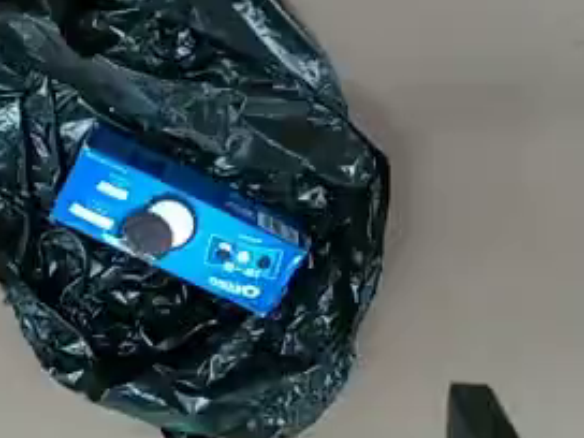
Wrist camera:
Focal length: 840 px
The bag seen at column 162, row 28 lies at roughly 0.506m from the camera.
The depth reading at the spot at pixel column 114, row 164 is 0.569m.
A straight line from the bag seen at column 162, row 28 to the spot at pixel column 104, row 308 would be 0.250m long.
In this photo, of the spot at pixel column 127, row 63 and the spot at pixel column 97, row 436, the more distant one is the spot at pixel column 97, row 436.
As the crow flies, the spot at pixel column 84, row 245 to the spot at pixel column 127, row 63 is 0.191m.
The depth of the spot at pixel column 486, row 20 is 0.599m.
